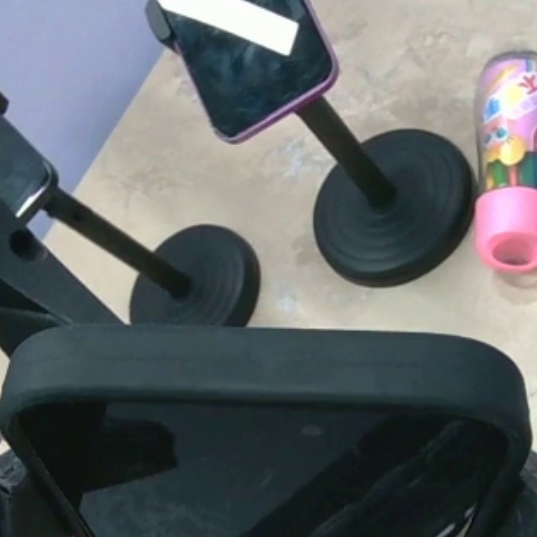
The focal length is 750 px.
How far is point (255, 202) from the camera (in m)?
0.57
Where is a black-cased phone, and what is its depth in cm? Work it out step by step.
Position in the image: (267, 487)
Edge pixels: (44, 487), (502, 502)
Apparent span = sqrt((502 - 44)^2 + (502 - 487)^2) = 458 px
True span ≈ 7.1 cm
Distance = focal length * true span / apparent span = 750 * 7.1 / 458 = 11.6 cm
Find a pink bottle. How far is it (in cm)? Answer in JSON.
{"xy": [513, 162], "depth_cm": 42.1}
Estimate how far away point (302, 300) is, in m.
0.52
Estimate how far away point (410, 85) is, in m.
0.53
